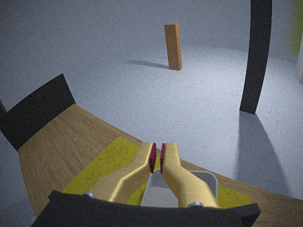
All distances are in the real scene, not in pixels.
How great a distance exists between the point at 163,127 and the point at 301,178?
1432 mm

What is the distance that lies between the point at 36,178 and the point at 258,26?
5.881 ft

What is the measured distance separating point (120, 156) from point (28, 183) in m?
0.480

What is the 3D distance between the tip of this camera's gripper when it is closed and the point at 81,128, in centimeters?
67.1

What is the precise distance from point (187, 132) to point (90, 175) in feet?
3.545

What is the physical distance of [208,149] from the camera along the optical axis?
115.4cm

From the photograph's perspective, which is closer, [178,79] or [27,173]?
[27,173]

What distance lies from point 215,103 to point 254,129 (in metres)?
0.580

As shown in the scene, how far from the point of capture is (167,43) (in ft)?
7.988

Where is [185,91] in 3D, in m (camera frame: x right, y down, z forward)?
(0.469, -0.306, 1.979)

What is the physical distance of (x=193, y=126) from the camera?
141.6 cm

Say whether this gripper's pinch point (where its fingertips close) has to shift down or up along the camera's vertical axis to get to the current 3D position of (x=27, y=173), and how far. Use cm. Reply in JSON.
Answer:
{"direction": "down", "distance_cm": 24.9}

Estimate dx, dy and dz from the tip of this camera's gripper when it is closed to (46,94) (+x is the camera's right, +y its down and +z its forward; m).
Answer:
(-0.659, -0.143, 0.634)

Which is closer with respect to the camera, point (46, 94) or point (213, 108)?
point (46, 94)

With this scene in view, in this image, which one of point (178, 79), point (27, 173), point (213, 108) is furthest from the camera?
point (178, 79)

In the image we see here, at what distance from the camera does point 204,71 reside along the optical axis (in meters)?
2.473

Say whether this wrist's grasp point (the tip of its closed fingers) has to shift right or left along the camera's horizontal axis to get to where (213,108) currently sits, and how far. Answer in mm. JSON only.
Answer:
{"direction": "right", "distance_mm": 711}

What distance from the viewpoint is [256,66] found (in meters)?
1.071

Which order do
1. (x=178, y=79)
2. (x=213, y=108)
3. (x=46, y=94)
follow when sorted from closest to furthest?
(x=46, y=94) < (x=213, y=108) < (x=178, y=79)

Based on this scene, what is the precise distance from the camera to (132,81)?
8.440ft

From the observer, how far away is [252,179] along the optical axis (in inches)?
32.43

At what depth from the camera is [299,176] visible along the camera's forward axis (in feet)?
2.139

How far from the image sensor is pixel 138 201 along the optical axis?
353 millimetres

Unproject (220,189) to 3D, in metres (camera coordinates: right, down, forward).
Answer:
(0.184, 0.210, 0.330)

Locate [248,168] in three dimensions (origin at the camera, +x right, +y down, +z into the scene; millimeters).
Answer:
(752, 440, 910)

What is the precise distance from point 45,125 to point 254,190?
1093 millimetres
